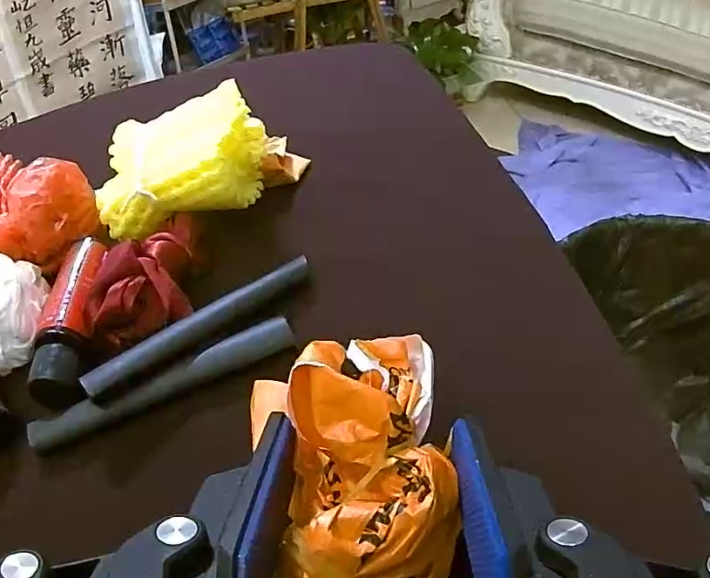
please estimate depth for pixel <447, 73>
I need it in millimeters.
1516 millimeters

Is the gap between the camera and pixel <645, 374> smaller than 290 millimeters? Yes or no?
no

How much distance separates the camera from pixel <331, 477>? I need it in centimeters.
10 centimeters

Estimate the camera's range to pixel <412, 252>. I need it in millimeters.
206 millimeters

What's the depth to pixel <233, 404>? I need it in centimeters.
16 centimeters

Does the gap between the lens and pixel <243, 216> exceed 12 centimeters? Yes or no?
yes

